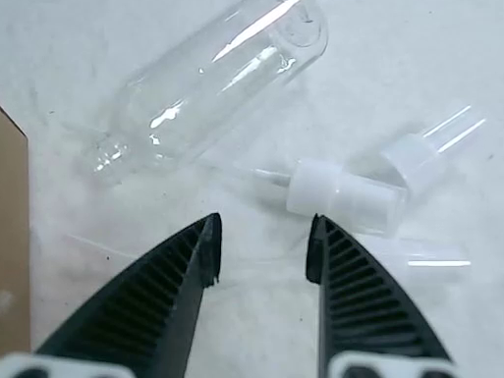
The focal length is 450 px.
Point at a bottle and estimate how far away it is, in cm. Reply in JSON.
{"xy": [188, 97], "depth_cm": 21.4}
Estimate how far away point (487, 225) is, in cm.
18.7
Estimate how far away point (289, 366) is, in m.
0.17
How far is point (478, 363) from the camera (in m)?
0.17
